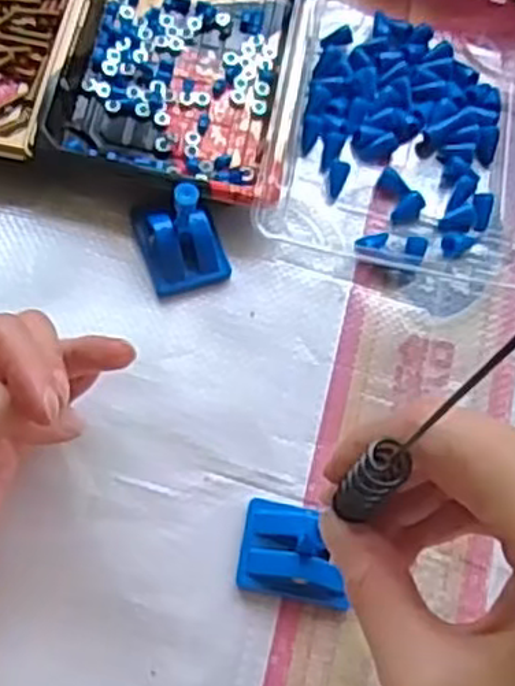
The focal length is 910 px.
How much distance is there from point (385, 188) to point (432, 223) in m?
0.027

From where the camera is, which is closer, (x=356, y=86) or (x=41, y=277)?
(x=41, y=277)

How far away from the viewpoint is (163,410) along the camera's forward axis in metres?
0.370

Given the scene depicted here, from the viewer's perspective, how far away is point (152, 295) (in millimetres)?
390

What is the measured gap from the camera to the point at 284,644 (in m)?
0.340

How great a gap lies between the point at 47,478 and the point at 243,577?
0.276ft

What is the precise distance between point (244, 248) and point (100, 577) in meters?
0.155

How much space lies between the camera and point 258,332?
38.9cm

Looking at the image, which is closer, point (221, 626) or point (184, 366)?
point (221, 626)

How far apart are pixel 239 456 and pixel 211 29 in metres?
0.217

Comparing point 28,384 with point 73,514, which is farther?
point 73,514

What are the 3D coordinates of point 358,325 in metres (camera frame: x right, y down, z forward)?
(0.043, -0.008, 0.396)

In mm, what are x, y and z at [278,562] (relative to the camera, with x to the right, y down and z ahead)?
(8, 82, 345)

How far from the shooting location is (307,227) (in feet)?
1.338

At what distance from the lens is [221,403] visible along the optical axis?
375 mm

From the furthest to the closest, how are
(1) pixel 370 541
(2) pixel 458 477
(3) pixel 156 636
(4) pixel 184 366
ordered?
(4) pixel 184 366
(3) pixel 156 636
(1) pixel 370 541
(2) pixel 458 477

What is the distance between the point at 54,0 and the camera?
0.441 metres

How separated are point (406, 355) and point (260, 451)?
7.7 centimetres

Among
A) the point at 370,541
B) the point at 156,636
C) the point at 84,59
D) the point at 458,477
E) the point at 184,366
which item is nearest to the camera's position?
the point at 458,477

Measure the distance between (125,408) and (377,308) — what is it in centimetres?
11.8

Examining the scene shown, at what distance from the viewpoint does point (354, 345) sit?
39.2 centimetres

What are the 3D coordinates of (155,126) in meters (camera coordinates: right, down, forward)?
(-0.048, -0.101, 0.419)

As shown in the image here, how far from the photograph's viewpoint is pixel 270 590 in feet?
1.130
